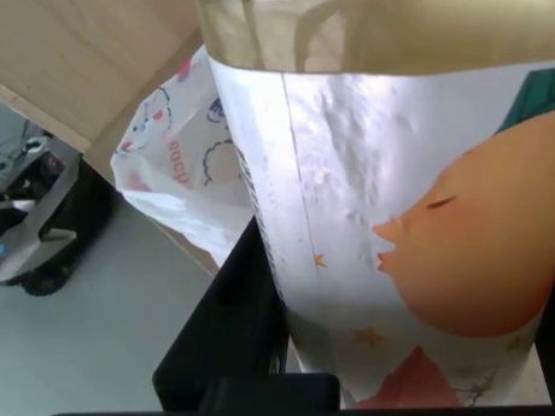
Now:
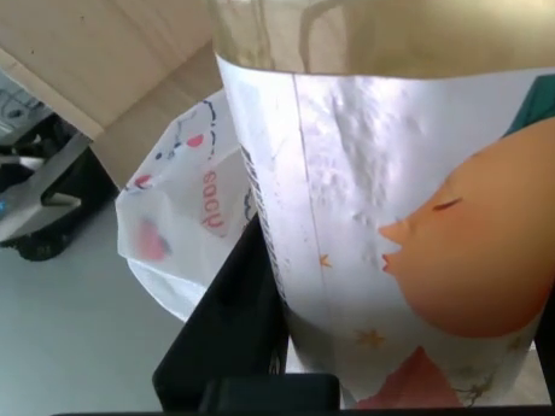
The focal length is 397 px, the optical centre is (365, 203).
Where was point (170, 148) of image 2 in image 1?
[142, 123]
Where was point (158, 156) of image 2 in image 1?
[135, 128]
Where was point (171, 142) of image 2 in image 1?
[142, 118]
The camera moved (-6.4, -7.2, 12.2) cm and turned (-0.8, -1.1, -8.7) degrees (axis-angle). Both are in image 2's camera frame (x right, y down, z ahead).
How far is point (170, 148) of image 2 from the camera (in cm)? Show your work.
Match in image 1: (142, 123)
Lens distortion: small
Without the rotation = (142, 123) rotated by (0.8, 1.1, 8.7) degrees = (166, 86)
Parallax in y = 86 − 148 = -62 px
Pixels from centre = 86 − 203 = -117 px
Depth = (focal length × move down − pixels from centre × move ahead) / parallax = (397 × (-7.2) − (-117) × 12.2) / (-62) = (-2858.4 − (-1427.4)) / (-62) = -1431 / (-62) = 23.1 cm
